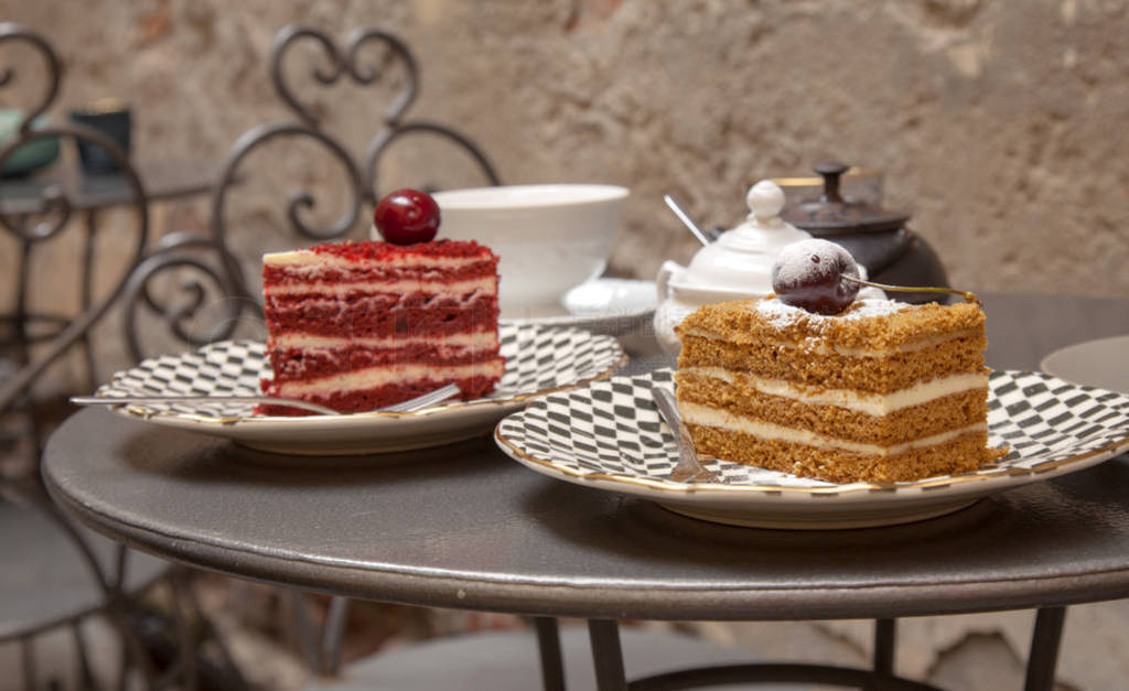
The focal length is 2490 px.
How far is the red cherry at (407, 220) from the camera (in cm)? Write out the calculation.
Opposite edges: (372, 217), (441, 217)
Real size parallel to the image plane ≈ 2.8 cm
Size in pixels = 441 - 372 = 69 px
Distance = focal length · real size / size in pixels = 2490 · 2.8 / 69 = 101.0 cm
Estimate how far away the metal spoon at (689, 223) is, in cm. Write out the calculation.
Opposite edges: (664, 194), (709, 244)
Real size parallel to the image plane ≈ 2.9 cm
Size in pixels = √((709 - 664)² + (244 - 194)²) = 67 px
Distance = focal length · real size / size in pixels = 2490 · 2.9 / 67 = 107.8 cm
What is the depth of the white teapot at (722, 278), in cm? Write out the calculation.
Opposite edges: (657, 338), (791, 223)
Real size parallel to the image plane ≈ 7.3 cm
Size in pixels = √((791 - 657)² + (338 - 223)²) = 177 px
Distance = focal length · real size / size in pixels = 2490 · 7.3 / 177 = 102.7 cm
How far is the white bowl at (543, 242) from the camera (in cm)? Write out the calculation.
Opposite edges: (438, 235), (620, 223)
Real size parallel to the image plane ≈ 8.6 cm
Size in pixels = √((620 - 438)² + (235 - 223)²) = 182 px
Distance = focal length · real size / size in pixels = 2490 · 8.6 / 182 = 117.7 cm
